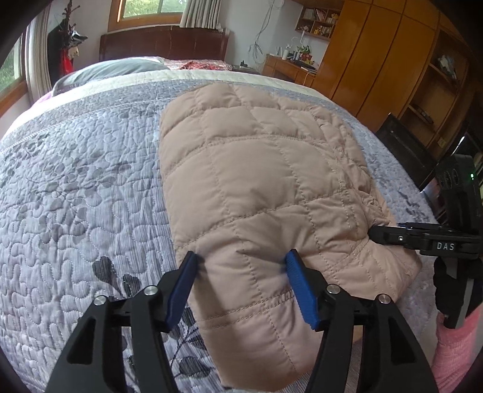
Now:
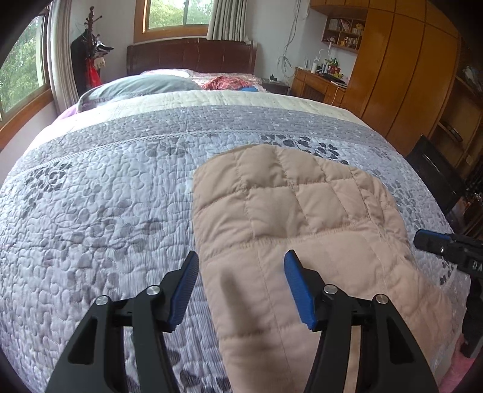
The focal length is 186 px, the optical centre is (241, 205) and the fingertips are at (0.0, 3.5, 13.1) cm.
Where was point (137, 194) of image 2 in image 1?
[109, 145]
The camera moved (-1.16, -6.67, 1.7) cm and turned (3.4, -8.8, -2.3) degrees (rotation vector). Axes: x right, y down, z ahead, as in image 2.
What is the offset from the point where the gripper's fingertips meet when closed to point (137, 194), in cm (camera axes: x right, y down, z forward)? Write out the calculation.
In image 1: (109, 145)
Lens distortion: too large to triangulate
Estimated depth ≈ 23.1 cm
Right of the camera ≈ -14.4 cm
Down from the camera ≈ -1.6 cm
Offset = (right, down, depth) - fingertips = (-14.4, -1.6, 23.1) - (0.0, 3.5, 13.1) = (-14.4, -5.1, 10.0) cm
Between the fingers? no
